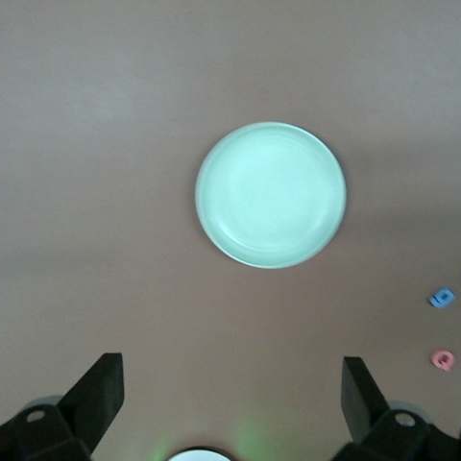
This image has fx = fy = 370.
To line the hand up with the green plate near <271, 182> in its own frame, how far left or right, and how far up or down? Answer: 30 mm right, 102 mm up
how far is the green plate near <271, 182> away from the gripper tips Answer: ~380 mm
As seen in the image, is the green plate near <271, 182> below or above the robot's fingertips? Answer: above
